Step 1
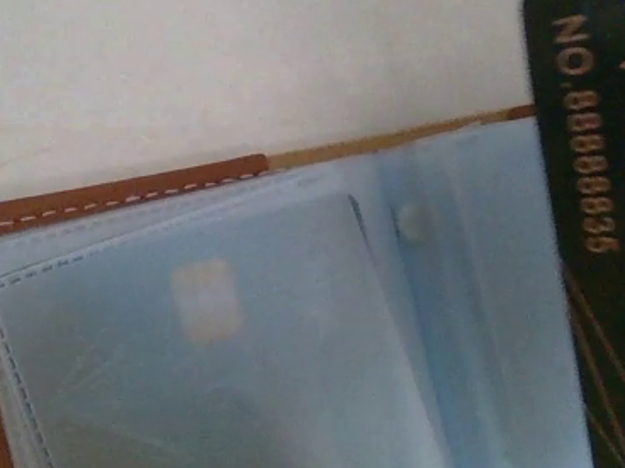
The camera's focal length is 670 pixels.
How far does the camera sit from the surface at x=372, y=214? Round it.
4 inches

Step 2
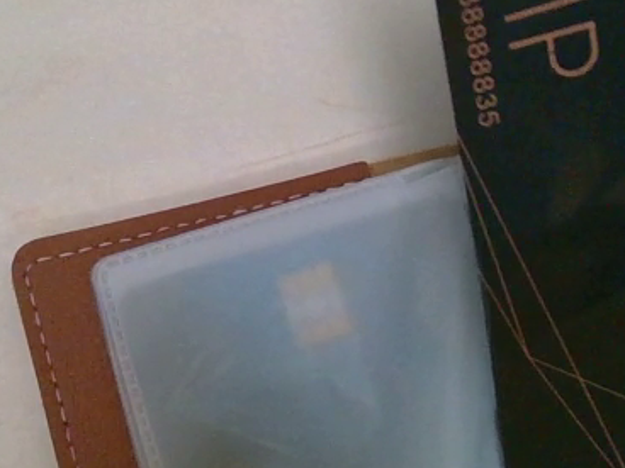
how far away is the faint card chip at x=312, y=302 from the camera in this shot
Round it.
4 inches

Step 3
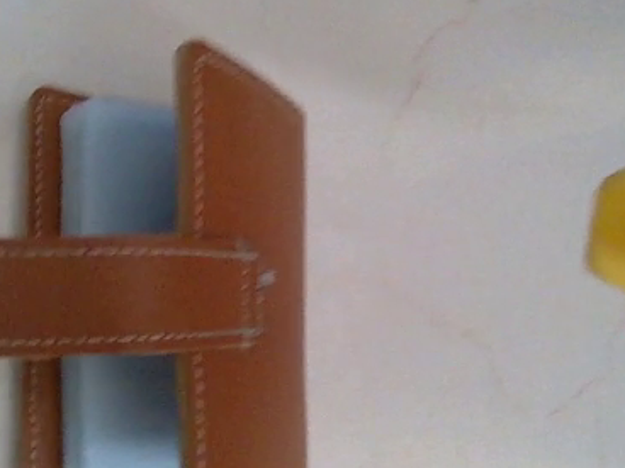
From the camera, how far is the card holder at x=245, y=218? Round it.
6 inches

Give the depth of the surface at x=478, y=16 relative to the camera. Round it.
11 inches

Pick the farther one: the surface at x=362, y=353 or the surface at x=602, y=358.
the surface at x=602, y=358

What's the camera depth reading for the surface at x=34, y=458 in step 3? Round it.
6 inches

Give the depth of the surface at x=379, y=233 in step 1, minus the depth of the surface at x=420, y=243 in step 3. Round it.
-5 inches

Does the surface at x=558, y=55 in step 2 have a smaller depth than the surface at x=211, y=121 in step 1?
yes

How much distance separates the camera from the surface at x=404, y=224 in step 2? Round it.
4 inches

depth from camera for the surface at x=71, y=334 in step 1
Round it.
4 inches

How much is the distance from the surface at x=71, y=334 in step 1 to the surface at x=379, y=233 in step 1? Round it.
2 inches

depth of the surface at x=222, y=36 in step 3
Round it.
8 inches

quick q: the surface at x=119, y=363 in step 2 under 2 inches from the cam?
no

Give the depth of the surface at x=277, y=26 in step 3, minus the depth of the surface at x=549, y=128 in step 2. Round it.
5 inches

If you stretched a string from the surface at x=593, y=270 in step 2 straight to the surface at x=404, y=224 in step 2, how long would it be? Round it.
1 inch

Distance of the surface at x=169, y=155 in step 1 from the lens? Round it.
4 inches

